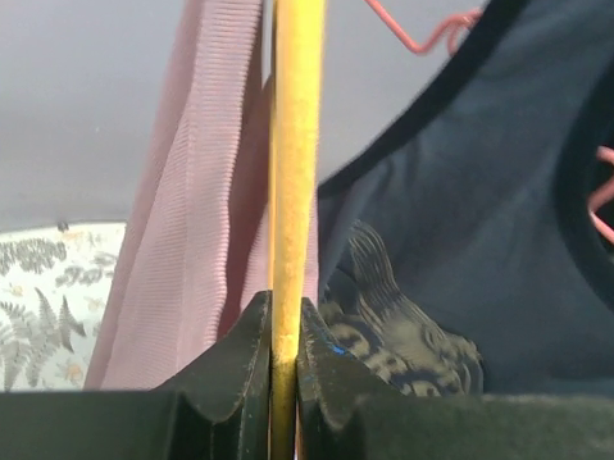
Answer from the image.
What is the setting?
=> It is an indoor spot with hanging fabric items in front of a plain grey-white background.
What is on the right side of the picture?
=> A dark navy piece of fabric with a printed design is hanging there.
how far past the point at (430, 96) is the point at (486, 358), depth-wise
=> 8.3 centimeters
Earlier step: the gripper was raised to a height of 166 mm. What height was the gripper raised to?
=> 166 mm
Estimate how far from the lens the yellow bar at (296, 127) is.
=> 8.7 centimeters
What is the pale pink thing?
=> It is a piece of hanging fabric, possibly a garment or towel.
